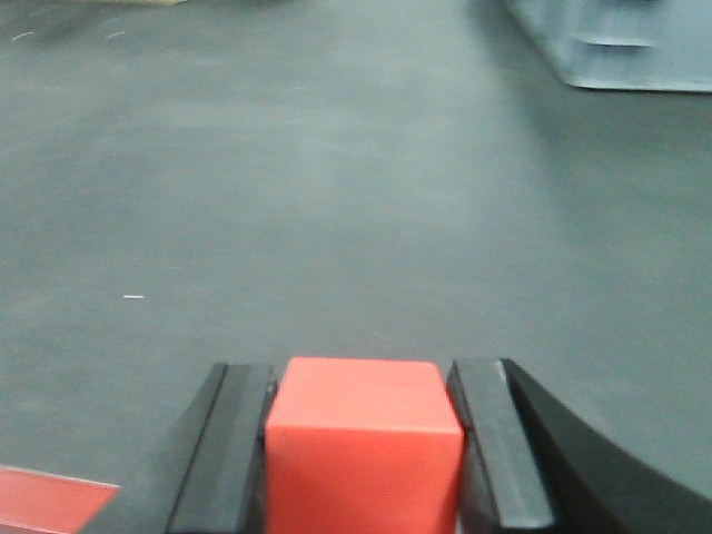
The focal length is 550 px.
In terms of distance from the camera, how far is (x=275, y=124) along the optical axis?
27.46 inches

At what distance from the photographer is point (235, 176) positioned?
1.980ft

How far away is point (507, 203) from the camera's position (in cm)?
58.1

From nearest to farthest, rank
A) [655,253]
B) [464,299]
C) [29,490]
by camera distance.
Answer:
[29,490] → [464,299] → [655,253]

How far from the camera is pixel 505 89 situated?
31.06 inches

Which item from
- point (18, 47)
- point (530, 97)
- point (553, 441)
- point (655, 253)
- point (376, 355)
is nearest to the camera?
point (553, 441)

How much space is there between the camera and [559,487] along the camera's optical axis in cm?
7.4

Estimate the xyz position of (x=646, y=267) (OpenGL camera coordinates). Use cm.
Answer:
(26.8, -1.8, -51.0)

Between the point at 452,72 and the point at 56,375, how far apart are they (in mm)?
663

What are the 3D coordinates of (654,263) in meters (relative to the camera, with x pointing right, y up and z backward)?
(0.278, -0.014, -0.516)

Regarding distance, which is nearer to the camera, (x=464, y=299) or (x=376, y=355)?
(x=376, y=355)

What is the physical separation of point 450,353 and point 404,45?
0.633m

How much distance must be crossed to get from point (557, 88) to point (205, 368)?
25.10 inches

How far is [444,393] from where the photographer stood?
0.096 m

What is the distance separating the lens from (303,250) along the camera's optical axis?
512 mm

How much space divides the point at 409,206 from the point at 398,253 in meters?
0.077

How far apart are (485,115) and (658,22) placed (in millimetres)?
253

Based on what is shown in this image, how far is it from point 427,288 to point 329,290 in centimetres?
8.5

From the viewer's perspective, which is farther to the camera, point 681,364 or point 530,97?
point 530,97

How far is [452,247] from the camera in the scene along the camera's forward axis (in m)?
0.523

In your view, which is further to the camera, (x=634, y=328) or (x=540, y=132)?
(x=540, y=132)

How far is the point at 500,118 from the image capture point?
28.51 inches

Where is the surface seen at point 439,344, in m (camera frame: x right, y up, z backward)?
(0.067, -0.076, -0.432)
